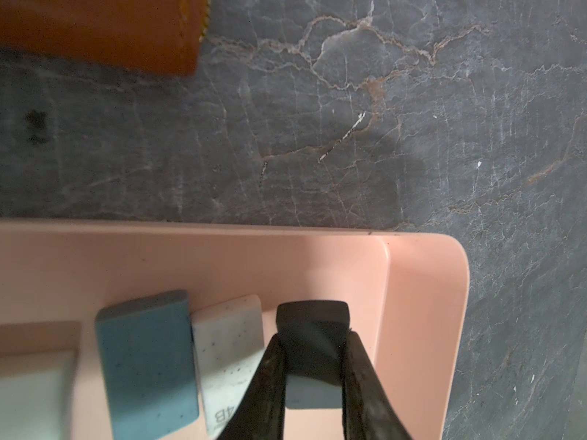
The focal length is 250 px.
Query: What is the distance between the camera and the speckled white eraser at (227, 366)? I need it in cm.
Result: 9.3 cm.
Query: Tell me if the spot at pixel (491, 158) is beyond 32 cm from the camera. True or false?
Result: False.
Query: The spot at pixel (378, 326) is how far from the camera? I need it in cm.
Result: 13.3 cm.
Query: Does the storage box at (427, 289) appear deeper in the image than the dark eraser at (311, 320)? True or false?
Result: True.
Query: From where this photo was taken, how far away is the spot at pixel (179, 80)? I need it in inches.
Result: 3.2 in.
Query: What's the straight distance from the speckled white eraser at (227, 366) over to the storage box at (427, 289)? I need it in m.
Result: 0.089 m.
